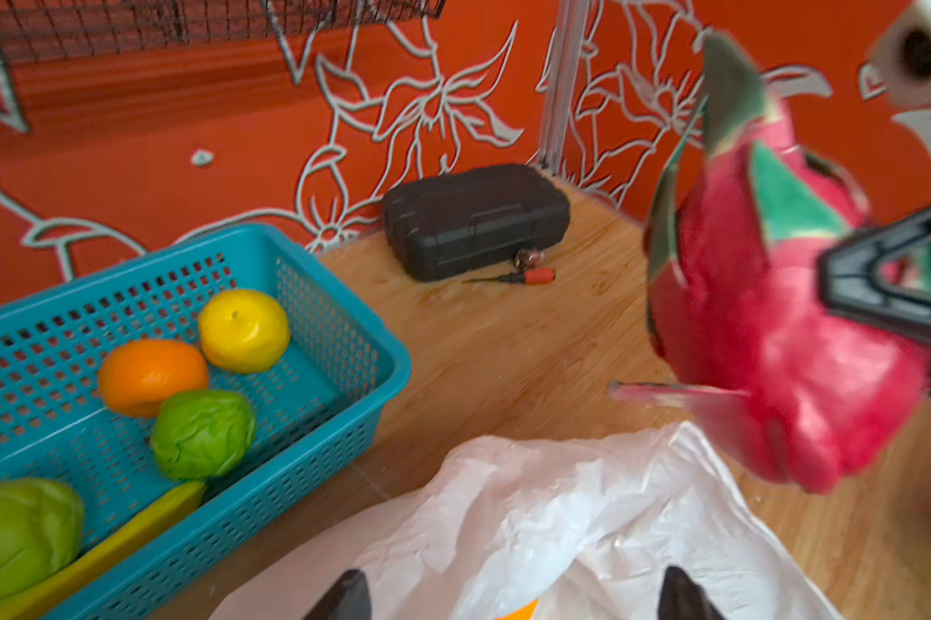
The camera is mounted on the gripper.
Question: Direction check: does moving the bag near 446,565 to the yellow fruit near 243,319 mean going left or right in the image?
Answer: left

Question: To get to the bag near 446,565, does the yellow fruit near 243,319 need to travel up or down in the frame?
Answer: down

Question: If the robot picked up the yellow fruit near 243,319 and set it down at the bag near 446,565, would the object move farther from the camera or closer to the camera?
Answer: closer

